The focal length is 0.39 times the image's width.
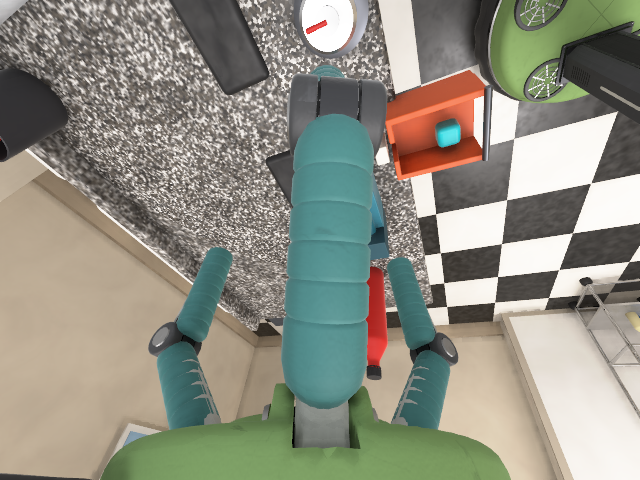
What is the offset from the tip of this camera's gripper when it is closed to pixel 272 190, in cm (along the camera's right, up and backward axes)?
(-10.2, 9.9, -45.6)

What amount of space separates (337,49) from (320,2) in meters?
0.05

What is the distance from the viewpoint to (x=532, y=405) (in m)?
2.04

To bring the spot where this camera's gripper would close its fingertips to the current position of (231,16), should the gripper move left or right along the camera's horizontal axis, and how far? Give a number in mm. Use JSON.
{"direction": "left", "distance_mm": 118}

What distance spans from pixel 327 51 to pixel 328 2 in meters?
0.05

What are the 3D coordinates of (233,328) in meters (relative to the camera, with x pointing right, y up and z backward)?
(-1.012, -1.035, -3.117)

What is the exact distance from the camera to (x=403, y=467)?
34 mm

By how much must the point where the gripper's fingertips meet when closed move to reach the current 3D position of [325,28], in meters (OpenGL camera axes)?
(0.009, 0.236, -0.180)

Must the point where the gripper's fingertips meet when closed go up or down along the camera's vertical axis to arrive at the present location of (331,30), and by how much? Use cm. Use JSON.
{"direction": "up", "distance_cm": 23.4}

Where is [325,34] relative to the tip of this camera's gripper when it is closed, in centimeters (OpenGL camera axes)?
(0.9, 23.2, -18.4)

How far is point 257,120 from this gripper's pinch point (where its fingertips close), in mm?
415

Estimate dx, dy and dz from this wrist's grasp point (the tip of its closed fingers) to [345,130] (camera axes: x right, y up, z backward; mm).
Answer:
(6, 6, 90)

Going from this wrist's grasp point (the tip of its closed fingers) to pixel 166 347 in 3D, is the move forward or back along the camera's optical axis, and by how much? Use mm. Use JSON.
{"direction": "back", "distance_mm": 26}

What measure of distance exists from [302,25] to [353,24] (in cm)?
6.0

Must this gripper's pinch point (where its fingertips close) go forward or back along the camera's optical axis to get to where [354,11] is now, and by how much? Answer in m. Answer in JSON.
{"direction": "forward", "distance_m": 0.173}

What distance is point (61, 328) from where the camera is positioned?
5.628 ft

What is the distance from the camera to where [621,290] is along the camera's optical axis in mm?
2067

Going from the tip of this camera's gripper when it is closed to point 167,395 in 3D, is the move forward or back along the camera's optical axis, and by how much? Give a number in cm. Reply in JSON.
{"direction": "back", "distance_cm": 4.2}

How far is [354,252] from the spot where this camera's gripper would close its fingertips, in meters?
0.09

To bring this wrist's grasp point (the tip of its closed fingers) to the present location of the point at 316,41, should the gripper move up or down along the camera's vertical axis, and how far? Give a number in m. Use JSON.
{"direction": "up", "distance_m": 0.233}
